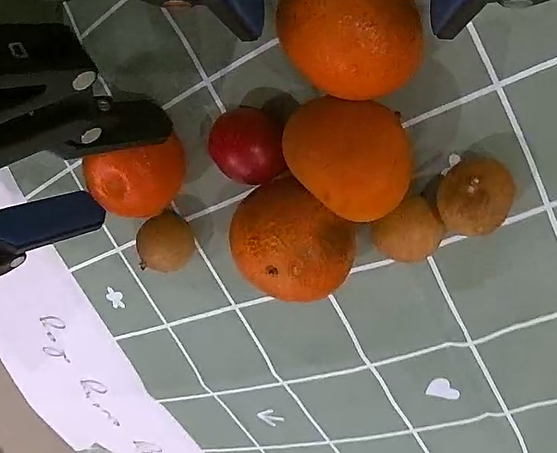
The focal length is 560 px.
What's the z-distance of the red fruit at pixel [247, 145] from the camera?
Approximately 197 mm
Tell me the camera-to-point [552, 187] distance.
Approximately 179 mm
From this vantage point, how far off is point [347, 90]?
Approximately 158 mm
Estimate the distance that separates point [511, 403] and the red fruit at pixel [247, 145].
Approximately 164 mm
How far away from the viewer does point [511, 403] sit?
Approximately 230 mm
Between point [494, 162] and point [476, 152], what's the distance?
Approximately 12 mm
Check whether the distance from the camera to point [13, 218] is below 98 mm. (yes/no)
No
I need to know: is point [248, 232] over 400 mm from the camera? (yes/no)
No
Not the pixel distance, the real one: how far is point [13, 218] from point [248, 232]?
Approximately 92 mm
